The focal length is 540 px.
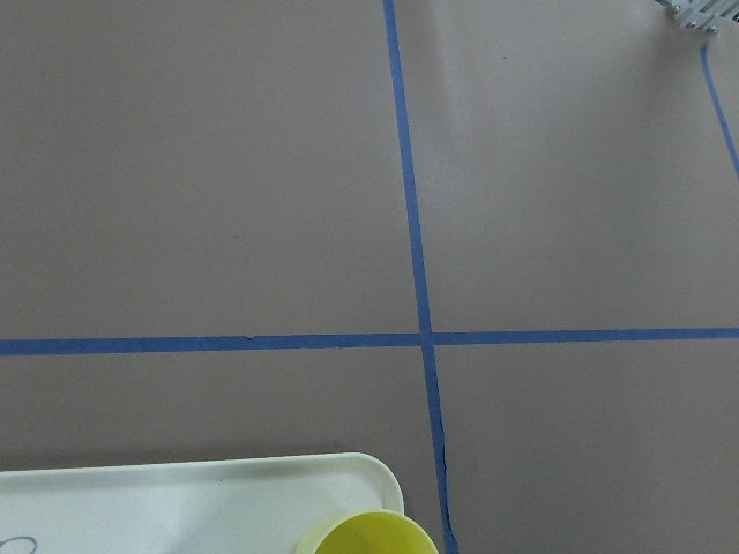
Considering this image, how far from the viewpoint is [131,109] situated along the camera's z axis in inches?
15.73

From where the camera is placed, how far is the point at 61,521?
307 mm

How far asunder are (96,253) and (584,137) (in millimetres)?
448

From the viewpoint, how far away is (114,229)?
0.369 meters

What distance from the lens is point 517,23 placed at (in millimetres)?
553

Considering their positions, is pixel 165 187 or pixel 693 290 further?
pixel 693 290

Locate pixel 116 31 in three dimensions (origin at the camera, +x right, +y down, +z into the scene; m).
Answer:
(-0.197, -0.193, 0.416)

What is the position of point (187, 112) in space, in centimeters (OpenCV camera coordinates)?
(-14.0, -12.9, 41.2)

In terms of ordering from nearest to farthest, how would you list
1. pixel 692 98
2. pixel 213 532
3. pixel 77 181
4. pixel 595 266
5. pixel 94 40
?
pixel 213 532 < pixel 77 181 < pixel 94 40 < pixel 595 266 < pixel 692 98

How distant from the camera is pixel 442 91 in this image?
49.4cm

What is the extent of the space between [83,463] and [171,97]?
26.7cm

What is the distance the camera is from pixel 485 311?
435 millimetres

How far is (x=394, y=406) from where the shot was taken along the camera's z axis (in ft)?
1.273

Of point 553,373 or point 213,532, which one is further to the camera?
point 553,373

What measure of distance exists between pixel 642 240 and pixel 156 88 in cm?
44.7

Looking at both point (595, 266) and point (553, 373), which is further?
point (595, 266)

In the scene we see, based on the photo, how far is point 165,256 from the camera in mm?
373

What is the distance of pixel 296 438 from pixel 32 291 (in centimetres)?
19.4

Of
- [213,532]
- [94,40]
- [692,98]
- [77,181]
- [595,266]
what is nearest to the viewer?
[213,532]

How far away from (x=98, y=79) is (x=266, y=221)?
0.163 m

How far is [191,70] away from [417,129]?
7.56 inches

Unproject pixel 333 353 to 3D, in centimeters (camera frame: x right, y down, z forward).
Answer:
(-2.7, 5.3, 38.7)

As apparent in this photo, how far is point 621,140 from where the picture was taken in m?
0.545
